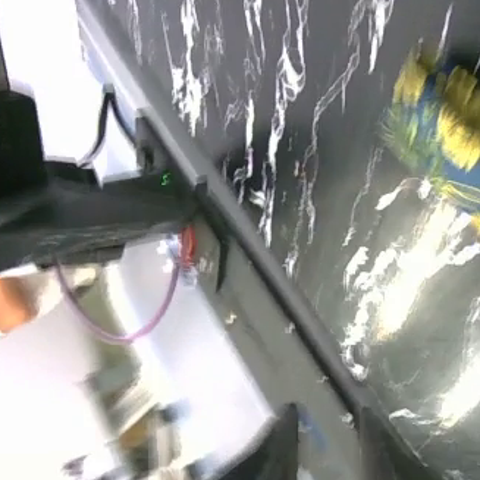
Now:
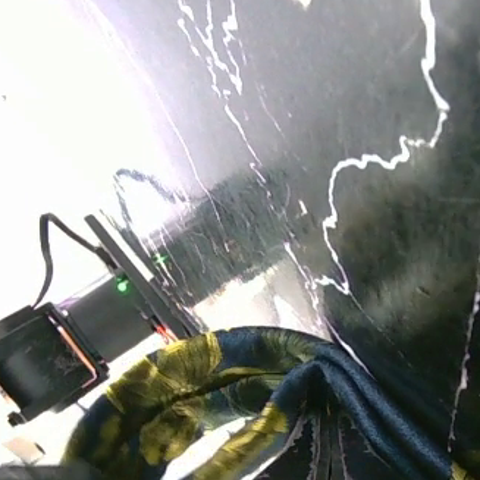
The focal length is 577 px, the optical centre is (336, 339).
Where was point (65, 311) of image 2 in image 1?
[102, 182]
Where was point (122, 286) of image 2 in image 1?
[164, 182]
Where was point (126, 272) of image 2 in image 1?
[171, 168]
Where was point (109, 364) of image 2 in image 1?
[129, 242]
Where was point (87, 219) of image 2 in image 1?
[141, 113]
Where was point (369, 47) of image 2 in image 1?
out of view
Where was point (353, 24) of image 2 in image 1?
out of view
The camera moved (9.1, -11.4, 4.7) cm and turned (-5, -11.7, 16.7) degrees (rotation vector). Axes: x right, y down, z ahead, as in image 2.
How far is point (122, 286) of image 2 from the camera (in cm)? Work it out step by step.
Same point in image 1: (164, 182)
Lens distortion: small
With the camera's turn undone = (164, 182) rotated by (5, 11.7, -16.7) degrees = (239, 174)
Parallax in x = 239 - 122 = 117 px
Pixels from centre = 239 - 336 = -97 px
Depth = (focal length × move right - pixels from centre × move ahead) / parallax = (577 × 9.1 - (-97) × 4.7) / 117 = (5250.7 - (-455.9)) / 117 = 5706.6 / 117 = 48.8 cm
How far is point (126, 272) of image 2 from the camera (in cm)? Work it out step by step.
Same point in image 1: (171, 168)
Lens distortion: small
With the camera's turn undone = (171, 168) rotated by (5, 11.7, -16.7) degrees = (241, 159)
Parallax in x = 241 - 126 = 115 px
Pixels from centre = 241 - 336 = -95 px
Depth = (focal length × move right - pixels from centre × move ahead) / parallax = (577 × 9.1 - (-95) × 4.7) / 115 = (5250.7 - (-446.5)) / 115 = 5697.2 / 115 = 49.5 cm
